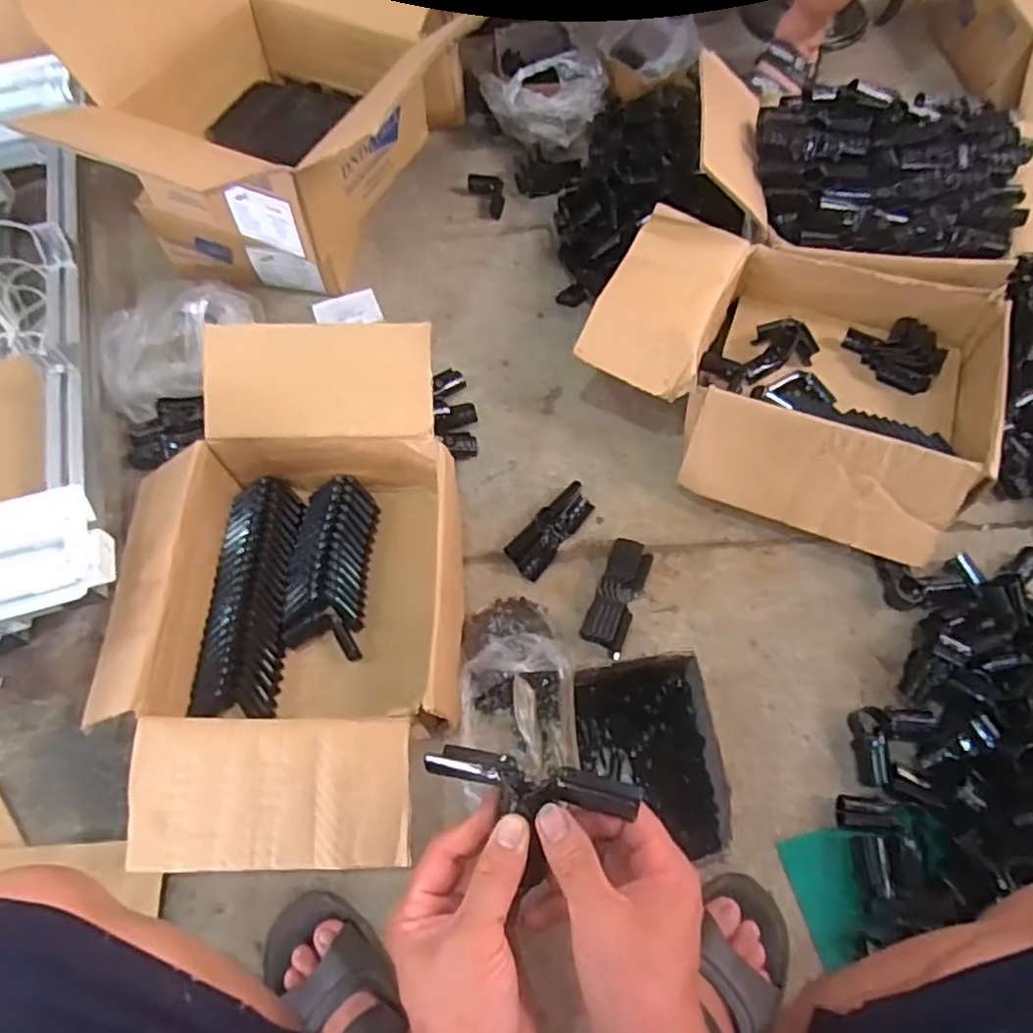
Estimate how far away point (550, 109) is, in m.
1.092
